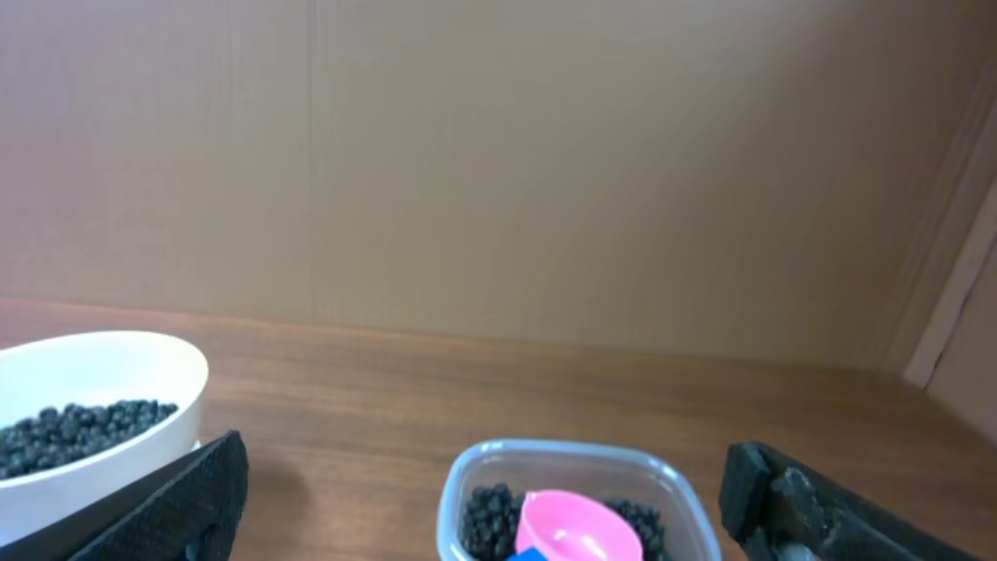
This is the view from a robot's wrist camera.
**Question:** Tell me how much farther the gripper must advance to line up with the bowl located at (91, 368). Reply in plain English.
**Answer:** Projected onto the approach axis, the distance from the fingertips to the bowl located at (91, 368) comes to 25.0 centimeters.

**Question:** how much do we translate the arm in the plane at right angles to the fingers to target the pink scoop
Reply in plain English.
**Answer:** The sideways and vertical offset from the gripper's axis to the pink scoop is 5.0 centimeters right and 20.9 centimeters down.

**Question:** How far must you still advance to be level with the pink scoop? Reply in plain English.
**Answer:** The remaining forward travel before the fingers are even with the pink scoop is 15.6 centimeters.

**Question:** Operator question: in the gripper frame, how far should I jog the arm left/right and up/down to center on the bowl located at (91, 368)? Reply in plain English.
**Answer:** The alignment correction needed for the bowl located at (91, 368) in the gripper frame is 31.3 centimeters left and 15.2 centimeters down.

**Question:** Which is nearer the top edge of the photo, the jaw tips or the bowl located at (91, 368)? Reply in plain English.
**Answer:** The bowl located at (91, 368) is nearer the top of the photo than the jaw tips.

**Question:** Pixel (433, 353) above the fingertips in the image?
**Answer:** Yes.

